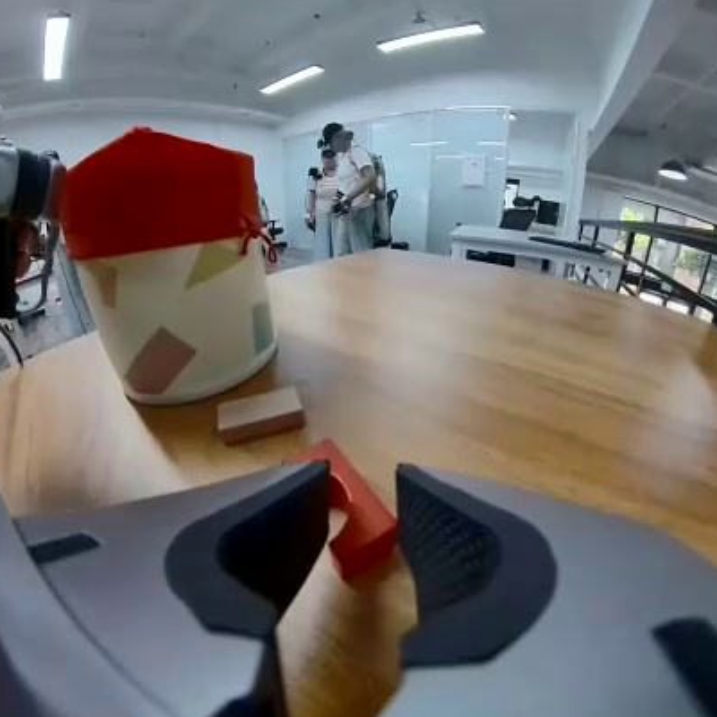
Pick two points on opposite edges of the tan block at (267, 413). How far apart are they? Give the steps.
Actual span ≈ 5.9 cm
Endpoints: (217, 426), (301, 405)
Span in the image = √((301 − 217)² + (426 − 405)²) = 87 px
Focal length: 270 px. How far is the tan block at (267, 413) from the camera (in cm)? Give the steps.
Depth = focal length × actual span ÷ span in the image = 270 × 5.9 ÷ 87 = 18.3 cm
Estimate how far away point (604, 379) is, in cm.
22.7
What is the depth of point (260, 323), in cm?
24.2
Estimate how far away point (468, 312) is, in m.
0.386
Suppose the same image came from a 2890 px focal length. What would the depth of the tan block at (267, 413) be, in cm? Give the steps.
Depth = focal length × actual span ÷ span in the image = 2890 × 5.9 ÷ 87 = 196.0 cm
